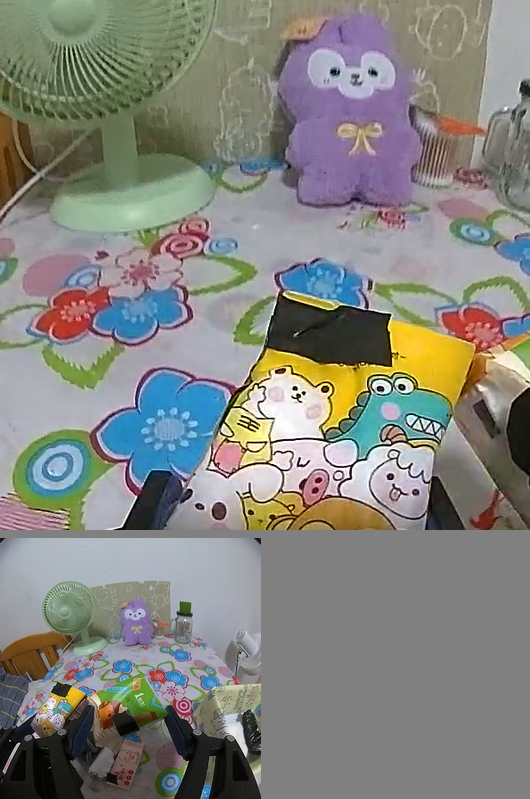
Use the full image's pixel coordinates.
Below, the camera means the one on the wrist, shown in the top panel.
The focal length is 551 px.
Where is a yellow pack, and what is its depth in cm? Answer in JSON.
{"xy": [329, 486], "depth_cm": 10.4}
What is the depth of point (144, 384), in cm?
32.8
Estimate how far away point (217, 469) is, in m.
0.108
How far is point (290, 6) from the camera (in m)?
0.533
